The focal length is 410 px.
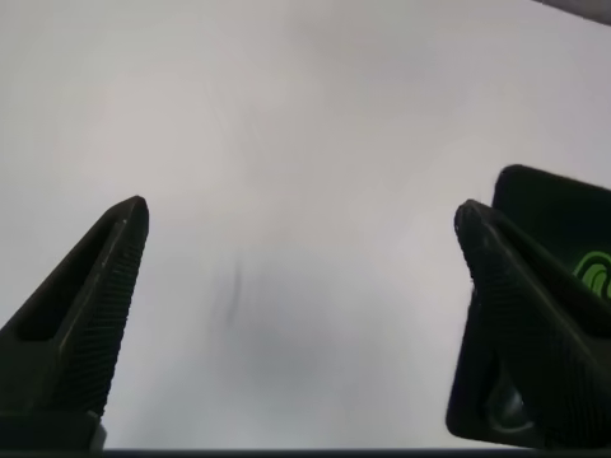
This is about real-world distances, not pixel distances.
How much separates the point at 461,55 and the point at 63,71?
0.334m

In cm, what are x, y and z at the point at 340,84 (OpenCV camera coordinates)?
(2.9, -12.2, 35.0)

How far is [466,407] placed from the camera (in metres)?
0.378

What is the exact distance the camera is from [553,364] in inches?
3.27

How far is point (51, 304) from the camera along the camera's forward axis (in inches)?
3.13

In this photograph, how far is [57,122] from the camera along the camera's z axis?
29.5 centimetres

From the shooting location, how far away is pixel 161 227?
0.313 m

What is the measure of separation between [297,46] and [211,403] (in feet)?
0.983

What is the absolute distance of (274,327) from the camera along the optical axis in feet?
1.101

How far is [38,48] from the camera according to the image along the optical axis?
0.956 ft

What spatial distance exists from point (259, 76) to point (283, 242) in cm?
13.7

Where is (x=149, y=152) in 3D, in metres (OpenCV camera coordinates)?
(-0.122, -0.060, 0.311)

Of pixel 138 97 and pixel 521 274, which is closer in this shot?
pixel 521 274

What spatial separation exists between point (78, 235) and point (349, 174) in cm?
22.2

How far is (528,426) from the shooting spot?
39.1cm

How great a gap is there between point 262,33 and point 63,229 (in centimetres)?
22.2

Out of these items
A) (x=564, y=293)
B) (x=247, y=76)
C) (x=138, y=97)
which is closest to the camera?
(x=564, y=293)

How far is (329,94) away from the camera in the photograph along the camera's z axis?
13.66 inches

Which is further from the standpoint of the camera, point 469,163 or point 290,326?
point 469,163

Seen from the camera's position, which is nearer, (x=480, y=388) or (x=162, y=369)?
(x=162, y=369)

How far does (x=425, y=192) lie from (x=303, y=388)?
197 millimetres

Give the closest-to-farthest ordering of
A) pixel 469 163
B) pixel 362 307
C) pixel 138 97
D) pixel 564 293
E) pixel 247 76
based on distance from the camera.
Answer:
pixel 564 293
pixel 138 97
pixel 247 76
pixel 362 307
pixel 469 163

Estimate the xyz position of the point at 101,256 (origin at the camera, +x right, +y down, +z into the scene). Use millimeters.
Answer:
(-47, 6, 90)
